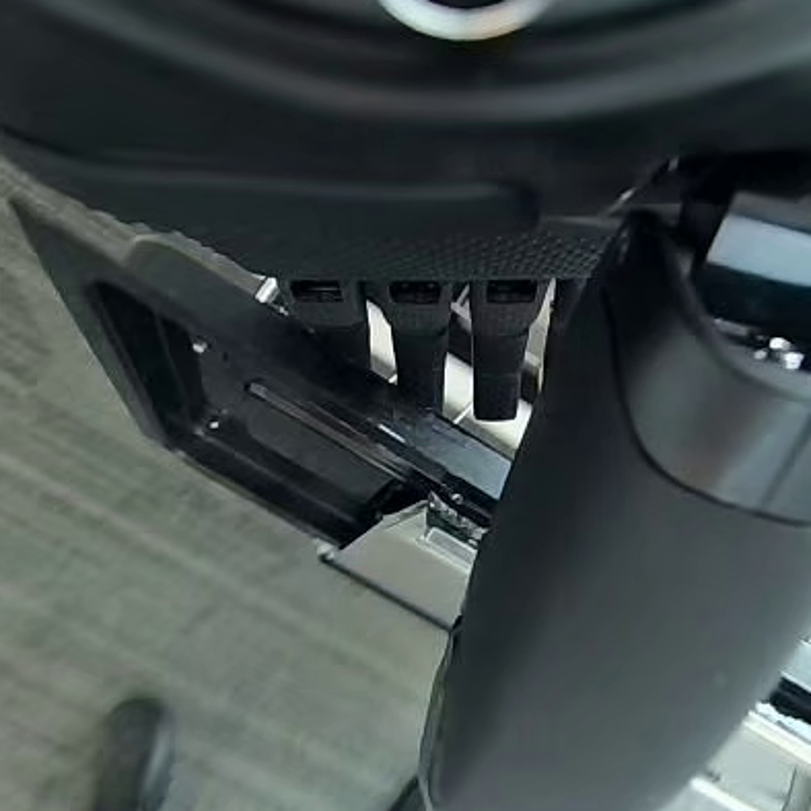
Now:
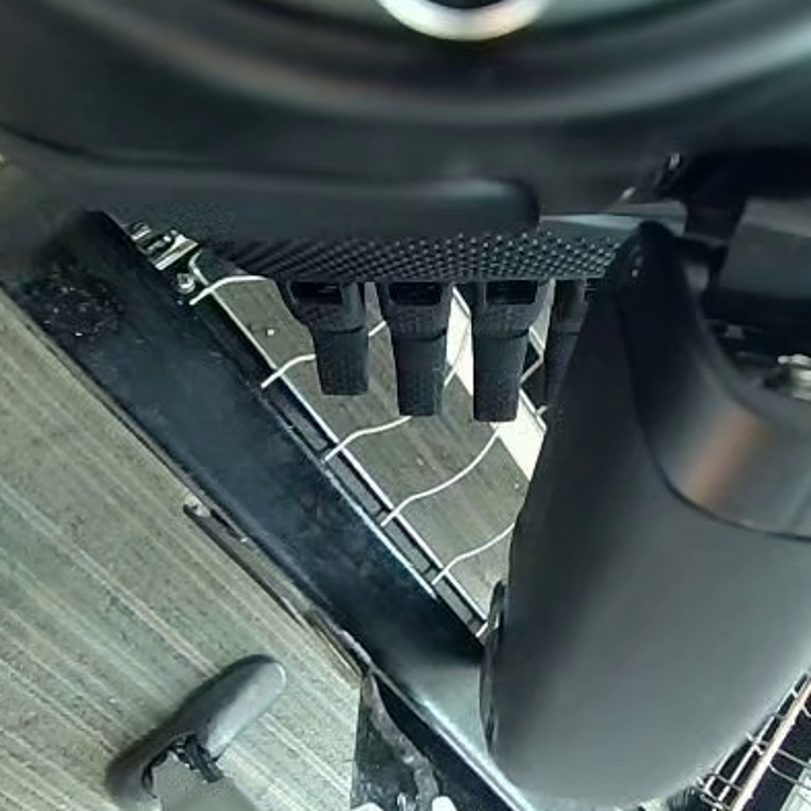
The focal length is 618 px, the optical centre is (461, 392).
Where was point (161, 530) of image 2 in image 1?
[306, 673]
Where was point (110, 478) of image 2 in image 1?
[252, 639]
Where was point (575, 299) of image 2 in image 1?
on the gripper
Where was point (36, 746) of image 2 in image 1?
out of view
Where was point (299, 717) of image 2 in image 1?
out of view
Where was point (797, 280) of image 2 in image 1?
on the gripper
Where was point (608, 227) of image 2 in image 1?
on the gripper
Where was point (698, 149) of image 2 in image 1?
on the gripper
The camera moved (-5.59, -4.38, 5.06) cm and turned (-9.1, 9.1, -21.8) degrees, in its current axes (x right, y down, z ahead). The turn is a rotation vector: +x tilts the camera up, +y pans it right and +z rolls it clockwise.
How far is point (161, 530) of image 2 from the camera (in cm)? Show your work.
Same point in image 1: (306, 673)
Lens distortion: small
Without the rotation = (306, 673) rotated by (9.1, -9.1, 21.8) degrees = (131, 482)
Disparity in y = 482 - 530 = -48 px
Pixels from centre = 482 - 392 = 90 px
Depth = (focal length · move down - pixels from centre · move ahead) / disparity = (618 · (-4.38) - 90 · 5.06) / (-48) = (-2706.84 - 455.4) / (-48) = -3162.24 / (-48) = 65.9 cm
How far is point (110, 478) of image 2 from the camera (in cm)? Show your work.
Same point in image 1: (252, 639)
Lens distortion: small
Without the rotation = (252, 639) rotated by (9.1, -9.1, 21.8) degrees = (85, 432)
Disparity in y = 432 - 478 = -46 px
Pixels from centre = 432 - 392 = 40 px
Depth = (focal length · move down - pixels from centre · move ahead) / disparity = (618 · (-4.38) - 40 · 5.06) / (-46) = (-2706.84 - 202.4) / (-46) = -2909.24 / (-46) = 63.2 cm
